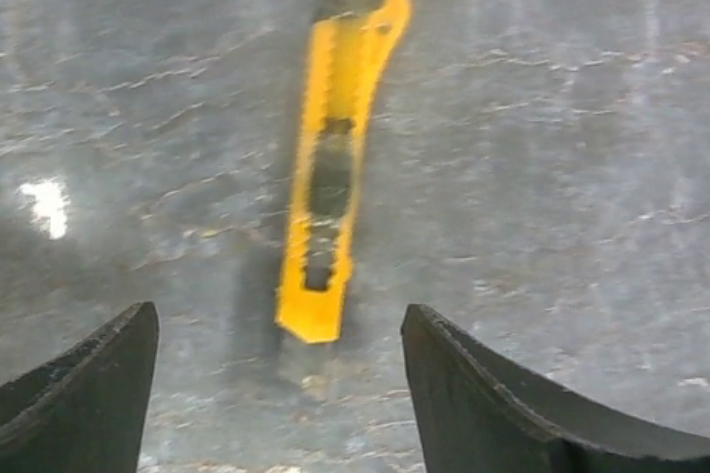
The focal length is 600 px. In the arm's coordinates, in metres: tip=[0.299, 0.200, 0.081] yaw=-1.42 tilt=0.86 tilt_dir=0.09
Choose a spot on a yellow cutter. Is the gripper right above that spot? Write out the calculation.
Yellow cutter: pixel (360, 23)
Going straight down, the gripper lands at: (269, 289)
Offset right in the image ~ 0.032 m
Offset up in the image ~ 0.093 m
Image right, in the arm's axes = (cos(yaw), sin(yaw)) = (cos(-1.42), sin(-1.42)) = (0.150, -0.989)
Image up, in the arm's axes = (-sin(yaw), cos(yaw)) = (0.989, 0.150)
Move = offset right * image right + offset up * image up = 0.032 * (0.150, -0.989) + 0.093 * (0.989, 0.150) = (0.097, -0.018) m
Goal = tip + move = (0.299, 0.200) + (0.097, -0.018) = (0.396, 0.182) m
Distance to move = sqrt(0.097**2 + (-0.018)**2) = 0.099 m
Lined up (within 0.02 m)? 0.099 >= 0.02, so no
